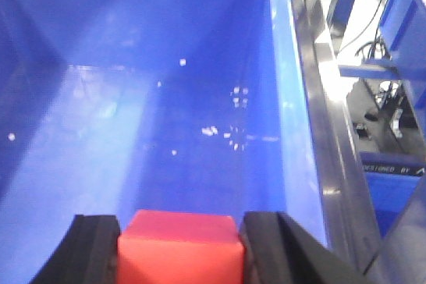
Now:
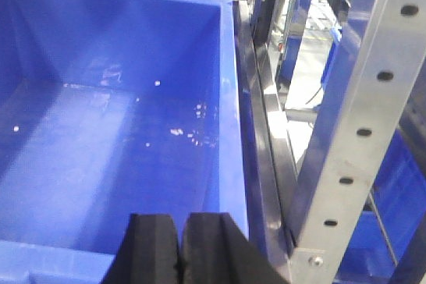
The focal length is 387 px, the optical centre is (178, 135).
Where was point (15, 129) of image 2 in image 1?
[11, 137]
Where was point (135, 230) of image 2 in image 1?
on the gripper
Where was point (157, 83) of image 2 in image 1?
[183, 62]
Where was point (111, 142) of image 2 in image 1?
[128, 151]
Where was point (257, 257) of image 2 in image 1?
on the gripper
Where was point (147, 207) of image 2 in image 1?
hidden
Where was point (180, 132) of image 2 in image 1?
[214, 131]
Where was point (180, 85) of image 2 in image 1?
[213, 64]
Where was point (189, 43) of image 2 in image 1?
[225, 11]
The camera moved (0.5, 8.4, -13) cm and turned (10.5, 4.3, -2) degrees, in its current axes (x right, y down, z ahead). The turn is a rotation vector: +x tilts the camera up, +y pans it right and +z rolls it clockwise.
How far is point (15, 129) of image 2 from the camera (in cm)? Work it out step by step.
Same point in image 1: (11, 137)
Lens distortion: small
Without the rotation = (11, 137) rotated by (-10.5, -4.3, 2) degrees = (-29, 203)
Disparity in y = 203 - 129 = 74 px
Pixels from centre = 203 - 135 = 68 px
Depth = (focal length × move down - pixels from centre × move ahead) / disparity = (387 × 8.4 - 68 × (-13)) / 74 = (3250.8 - (-884)) / 74 = 4134.8 / 74 = 55.9 cm
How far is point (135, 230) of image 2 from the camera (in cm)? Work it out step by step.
Same point in image 1: it moves with the camera, so can't triangulate
Depth by eye ≈ 10.3 cm
